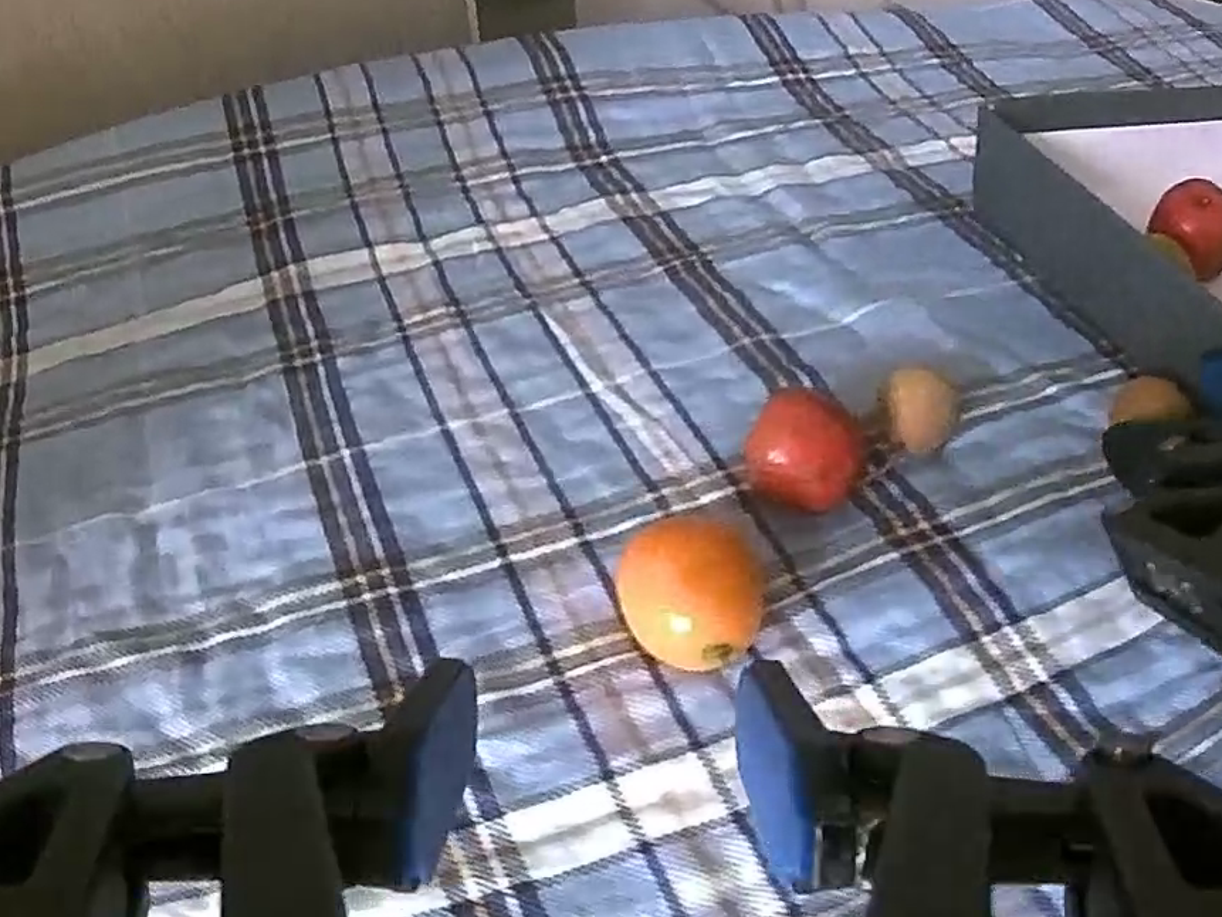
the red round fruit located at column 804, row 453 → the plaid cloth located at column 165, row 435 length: 184 millimeters
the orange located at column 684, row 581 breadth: 31 millimeters
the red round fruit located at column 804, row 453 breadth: 29 millimeters
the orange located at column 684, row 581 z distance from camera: 220 millimeters
